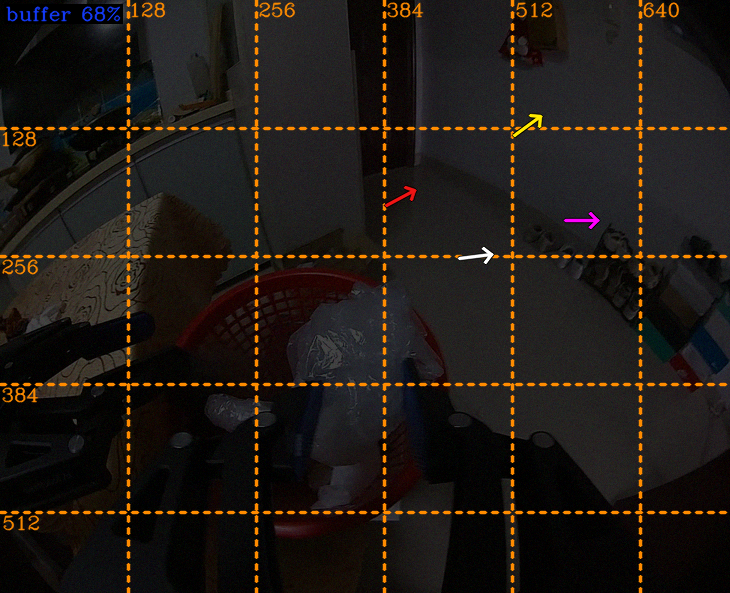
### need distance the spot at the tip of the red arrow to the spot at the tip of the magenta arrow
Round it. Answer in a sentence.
That's roughly 1.2 metres.

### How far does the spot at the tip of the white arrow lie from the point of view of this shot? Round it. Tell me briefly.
Roughly 1.3 metres.

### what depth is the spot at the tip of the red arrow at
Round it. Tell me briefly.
About 1.7 metres from the camera.

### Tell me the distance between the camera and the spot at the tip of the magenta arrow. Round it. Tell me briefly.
Around 1.1 metres.

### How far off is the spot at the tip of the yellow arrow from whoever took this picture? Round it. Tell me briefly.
Maybe 1.0 metres.

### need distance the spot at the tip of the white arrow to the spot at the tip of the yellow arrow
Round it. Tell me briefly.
Looks like 0.9 metres.

